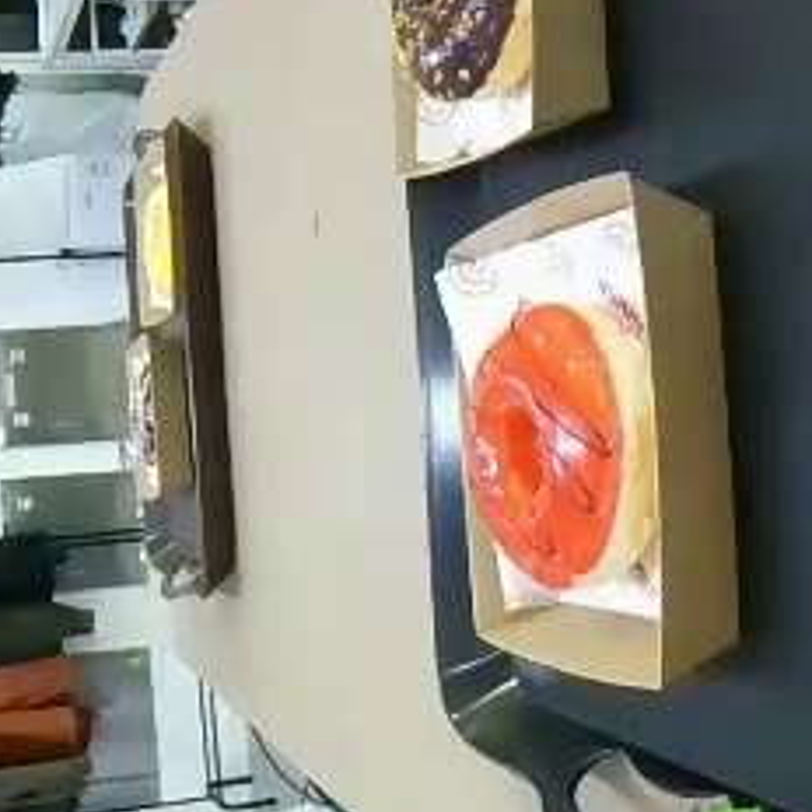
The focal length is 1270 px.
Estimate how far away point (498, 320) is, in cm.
42.3
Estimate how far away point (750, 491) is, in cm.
35.1
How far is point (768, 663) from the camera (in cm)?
35.0
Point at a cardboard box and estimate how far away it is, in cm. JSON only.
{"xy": [575, 638], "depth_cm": 40.4}
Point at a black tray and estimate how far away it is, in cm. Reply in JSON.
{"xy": [771, 103], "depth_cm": 32.1}
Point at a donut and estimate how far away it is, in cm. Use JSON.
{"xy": [561, 435], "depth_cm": 39.2}
